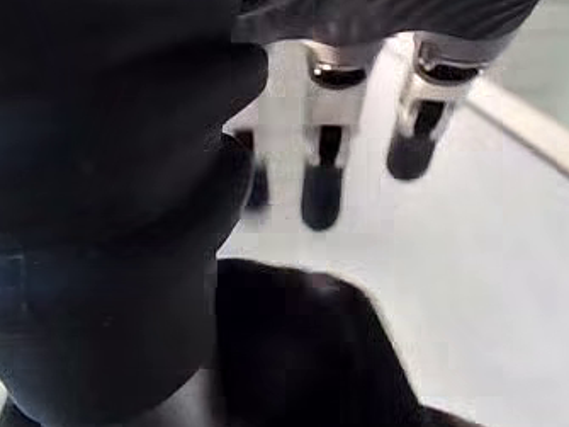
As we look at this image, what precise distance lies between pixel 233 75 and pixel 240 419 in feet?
0.219

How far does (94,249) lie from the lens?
2.56 inches

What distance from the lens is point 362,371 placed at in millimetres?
99

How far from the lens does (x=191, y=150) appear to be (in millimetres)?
62

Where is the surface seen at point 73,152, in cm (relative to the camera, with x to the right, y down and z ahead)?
(-2.2, -0.6, 5.2)

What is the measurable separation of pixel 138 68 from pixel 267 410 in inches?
2.86

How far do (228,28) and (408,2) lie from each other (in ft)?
0.131

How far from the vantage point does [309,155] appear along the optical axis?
0.156m

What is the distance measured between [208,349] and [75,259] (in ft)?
0.109

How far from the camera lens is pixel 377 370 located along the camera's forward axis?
10.1cm

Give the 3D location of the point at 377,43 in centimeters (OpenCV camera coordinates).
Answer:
(1.9, -3.4, 10.2)

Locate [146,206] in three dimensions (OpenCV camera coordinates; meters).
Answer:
(-0.017, -0.001, 0.064)

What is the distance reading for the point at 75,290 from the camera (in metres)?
0.067

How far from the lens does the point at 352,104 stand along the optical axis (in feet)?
0.460

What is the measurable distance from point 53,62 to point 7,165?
0.044ft

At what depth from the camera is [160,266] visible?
0.232ft

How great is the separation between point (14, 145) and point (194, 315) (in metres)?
0.042

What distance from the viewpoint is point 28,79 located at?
0.045m
